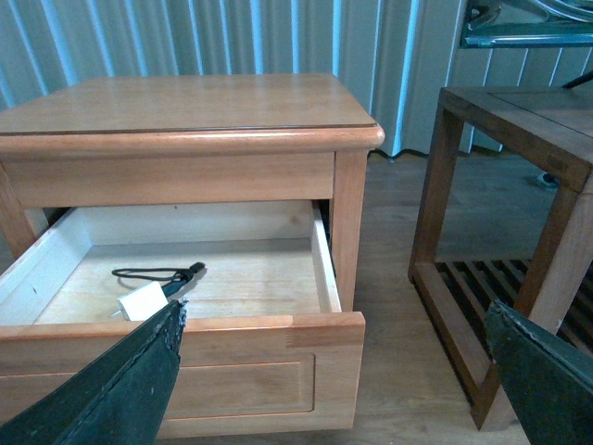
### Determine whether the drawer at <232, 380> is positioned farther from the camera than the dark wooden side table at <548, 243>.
no

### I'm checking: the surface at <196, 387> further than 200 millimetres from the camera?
yes

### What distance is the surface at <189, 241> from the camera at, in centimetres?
approx. 56.2 centimetres

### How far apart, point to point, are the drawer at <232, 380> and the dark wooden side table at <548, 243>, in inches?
approx. 15.2 inches

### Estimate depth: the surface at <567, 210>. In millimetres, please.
approx. 398 millimetres

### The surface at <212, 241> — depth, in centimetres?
approx. 56.3 centimetres

